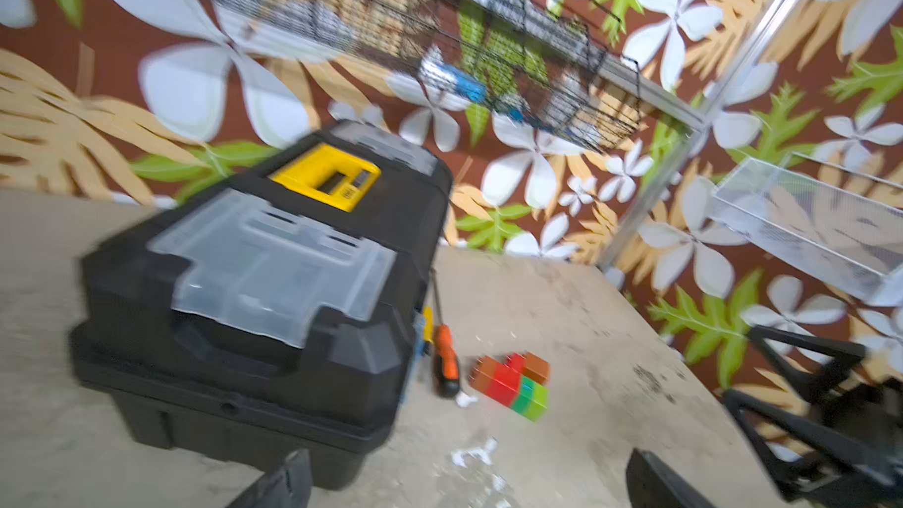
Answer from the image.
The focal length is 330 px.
- Quick one: depth of the screwdriver?
- 0.424 m or so.
- How far is the screwdriver laterally from where the fingertips are?
- About 0.035 m to the left, I think.
